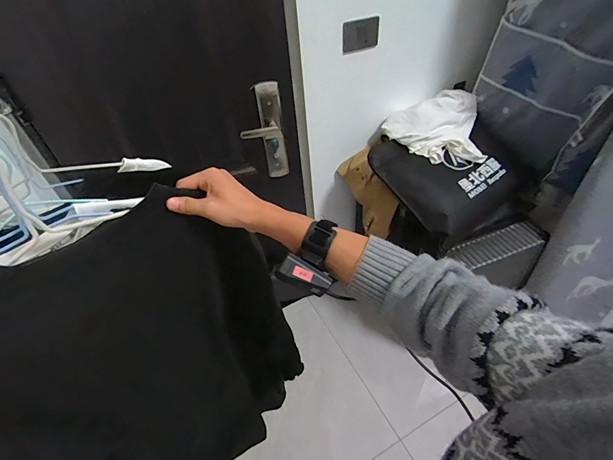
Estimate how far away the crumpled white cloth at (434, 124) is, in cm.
123.4
